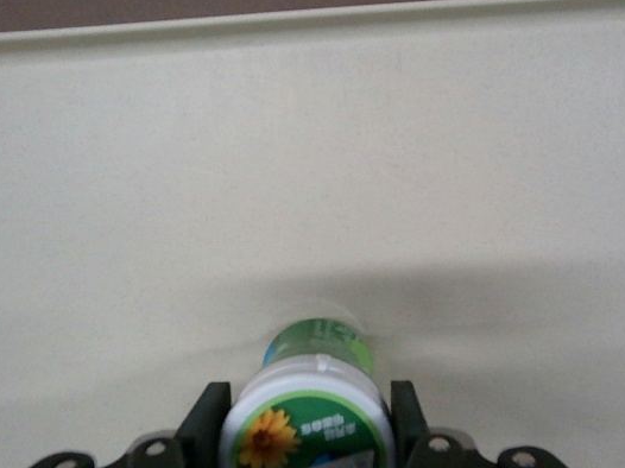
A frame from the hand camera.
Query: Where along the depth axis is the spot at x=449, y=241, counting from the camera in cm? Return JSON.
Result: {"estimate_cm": 21.4}
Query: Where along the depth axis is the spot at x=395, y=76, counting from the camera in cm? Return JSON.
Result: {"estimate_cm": 21.0}
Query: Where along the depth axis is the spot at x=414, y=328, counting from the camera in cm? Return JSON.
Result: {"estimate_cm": 21.7}
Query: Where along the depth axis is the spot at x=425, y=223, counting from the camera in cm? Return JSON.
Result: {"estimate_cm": 21.4}
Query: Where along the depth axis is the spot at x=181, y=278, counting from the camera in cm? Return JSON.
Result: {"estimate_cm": 21.9}
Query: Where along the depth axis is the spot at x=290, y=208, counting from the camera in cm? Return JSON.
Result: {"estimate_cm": 21.6}
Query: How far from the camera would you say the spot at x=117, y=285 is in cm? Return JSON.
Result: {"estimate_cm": 22.0}
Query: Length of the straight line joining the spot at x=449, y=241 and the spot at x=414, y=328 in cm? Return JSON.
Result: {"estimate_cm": 4.5}
